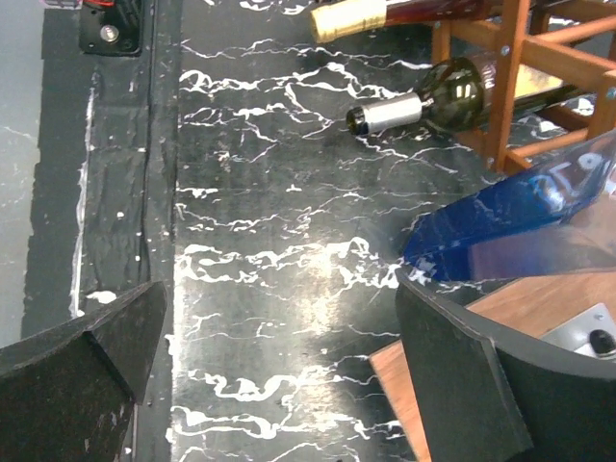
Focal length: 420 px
Operator: Always grabbing the rightmost remaining item in view, which of the blue bottle at pixel 580,216 or the gold foil cap at pixel 343,23 gets picked second?
Robot: the gold foil cap
Operator: Would pulling the wine bottle at pixel 450,98 to the left bring it closer to the centre of the photo?
Robot: yes
Operator: With focus locked on the blue bottle at pixel 580,216, does the wine bottle at pixel 450,98 sit in front of the focus or behind the focus?
Robot: behind the focus
Operator: Using a heat-style depth colormap where near is light and far is dark, would the gold foil cap at pixel 343,23 or the blue bottle at pixel 580,216 be the lighter patch? Answer the blue bottle at pixel 580,216 or the gold foil cap at pixel 343,23.
Robot: the blue bottle
Operator: After a quarter turn counterclockwise, is the gold foil cap at pixel 343,23 above or below the wine bottle at pixel 450,98?
Robot: below
